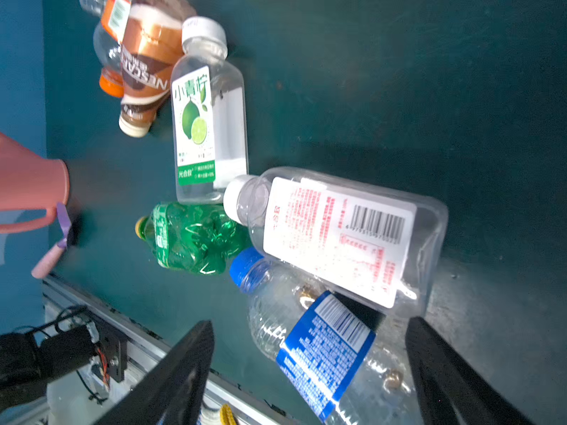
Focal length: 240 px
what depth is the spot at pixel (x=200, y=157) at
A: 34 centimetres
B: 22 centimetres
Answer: B
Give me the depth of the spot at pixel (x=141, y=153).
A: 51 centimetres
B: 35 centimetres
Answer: B
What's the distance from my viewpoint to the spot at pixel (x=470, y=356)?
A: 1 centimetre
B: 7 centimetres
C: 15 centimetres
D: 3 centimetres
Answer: C
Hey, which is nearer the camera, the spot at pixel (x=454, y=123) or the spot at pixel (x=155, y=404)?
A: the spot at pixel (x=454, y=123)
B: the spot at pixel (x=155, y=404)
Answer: B
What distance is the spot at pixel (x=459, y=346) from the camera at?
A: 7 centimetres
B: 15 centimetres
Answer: B
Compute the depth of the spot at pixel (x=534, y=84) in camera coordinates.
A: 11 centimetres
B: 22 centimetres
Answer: A
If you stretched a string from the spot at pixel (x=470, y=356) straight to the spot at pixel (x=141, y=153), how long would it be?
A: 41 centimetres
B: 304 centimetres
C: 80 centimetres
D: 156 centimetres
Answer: A
